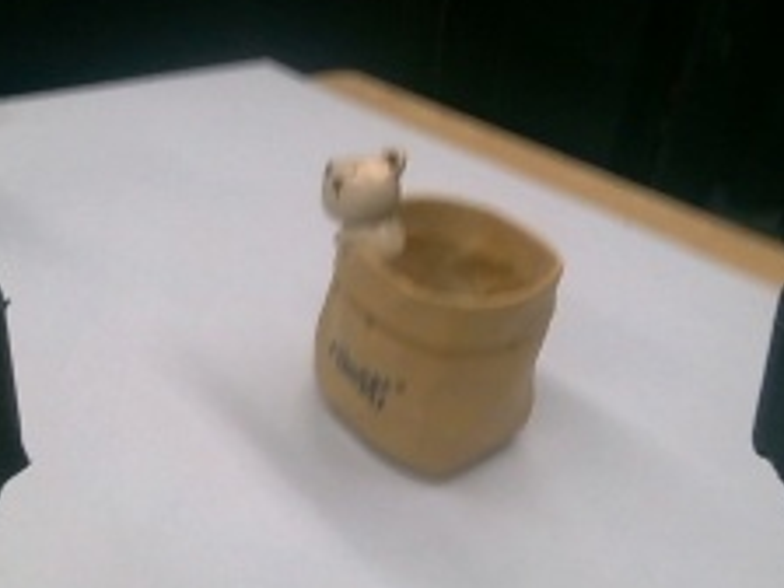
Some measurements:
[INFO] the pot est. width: 0.08 metres.
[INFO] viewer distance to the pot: 0.24 metres.
